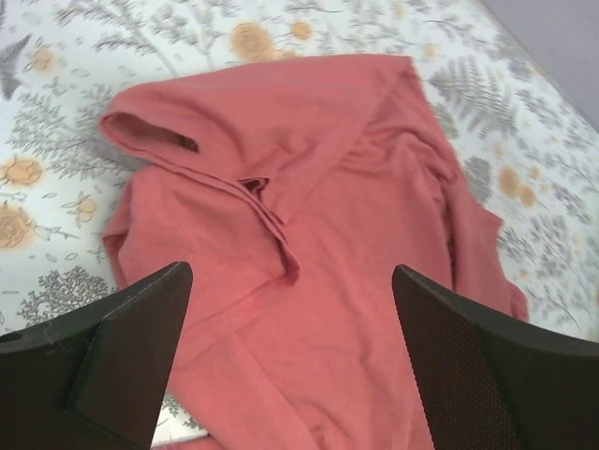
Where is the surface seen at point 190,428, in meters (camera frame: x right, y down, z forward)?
(-0.079, 0.156, 0.284)

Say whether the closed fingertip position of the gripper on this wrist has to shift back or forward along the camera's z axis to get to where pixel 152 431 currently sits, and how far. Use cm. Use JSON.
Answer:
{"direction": "back", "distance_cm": 3.5}

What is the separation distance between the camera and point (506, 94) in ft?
1.563

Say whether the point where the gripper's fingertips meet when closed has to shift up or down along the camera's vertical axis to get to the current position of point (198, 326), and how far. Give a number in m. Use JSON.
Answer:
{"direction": "down", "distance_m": 0.056}

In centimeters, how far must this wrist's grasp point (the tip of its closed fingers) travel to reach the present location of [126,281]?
13.7

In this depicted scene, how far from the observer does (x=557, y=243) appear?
0.503m

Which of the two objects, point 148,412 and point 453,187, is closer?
point 148,412

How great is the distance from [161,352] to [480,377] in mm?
94

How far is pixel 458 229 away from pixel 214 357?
27.9 cm

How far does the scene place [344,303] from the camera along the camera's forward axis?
35.0cm

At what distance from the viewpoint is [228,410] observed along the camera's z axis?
0.294 metres

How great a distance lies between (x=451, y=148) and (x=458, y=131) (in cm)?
3.7

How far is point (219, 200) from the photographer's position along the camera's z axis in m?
0.267

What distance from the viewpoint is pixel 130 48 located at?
283 millimetres

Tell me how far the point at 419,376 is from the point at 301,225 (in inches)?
8.90

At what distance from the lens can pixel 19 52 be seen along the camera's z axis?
25.2 centimetres

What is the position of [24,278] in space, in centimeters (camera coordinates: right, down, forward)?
(-18.1, 3.4, 24.5)

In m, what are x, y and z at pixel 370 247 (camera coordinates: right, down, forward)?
(0.078, 0.019, 0.367)

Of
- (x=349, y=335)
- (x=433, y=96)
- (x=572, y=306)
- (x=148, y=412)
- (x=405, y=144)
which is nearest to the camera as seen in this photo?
(x=148, y=412)

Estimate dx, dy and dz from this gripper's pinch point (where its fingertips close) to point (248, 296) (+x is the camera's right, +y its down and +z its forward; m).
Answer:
(-0.035, 0.038, 0.153)

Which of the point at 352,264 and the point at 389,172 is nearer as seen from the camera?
the point at 352,264

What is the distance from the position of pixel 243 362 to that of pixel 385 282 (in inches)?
6.32

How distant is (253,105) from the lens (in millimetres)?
294

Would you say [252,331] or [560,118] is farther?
[560,118]

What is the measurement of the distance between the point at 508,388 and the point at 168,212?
0.716ft

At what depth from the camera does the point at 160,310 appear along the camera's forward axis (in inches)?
4.67

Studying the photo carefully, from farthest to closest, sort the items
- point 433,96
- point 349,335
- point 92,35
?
point 433,96 > point 349,335 > point 92,35
